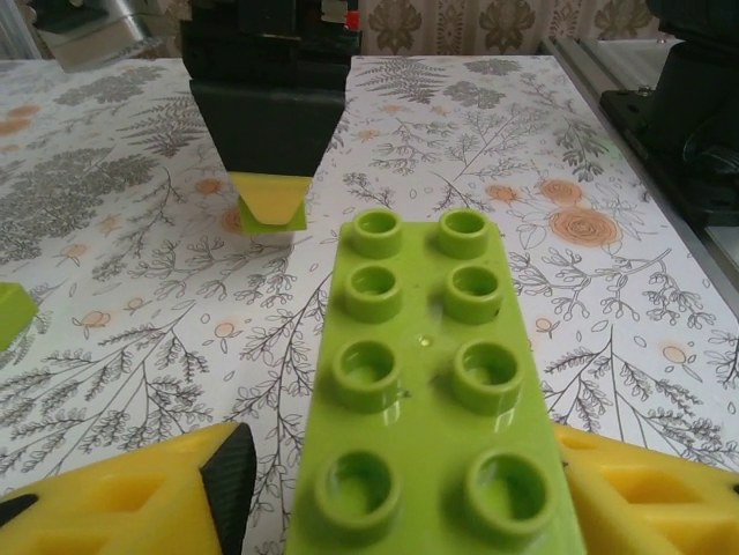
**If the photo were rotated 180 degrees, which side of the lime-green studded brick at pixel [432, 456] would the green toy block at pixel [19, 306] be on, right or left?**
right

**Is the green toy block at pixel [19, 306] lost if only the left half of the frame is kept?**
no

**Would the green toy block at pixel [19, 306] need a longer hook than the lime-green studded brick at pixel [432, 456] to pull it in to the camera?**
yes

**A gripper starting at the camera moves straight at a fixed speed. Which of the lime-green studded brick at pixel [432, 456] or the green toy block at pixel [19, 306] takes more time to reach?**
the green toy block

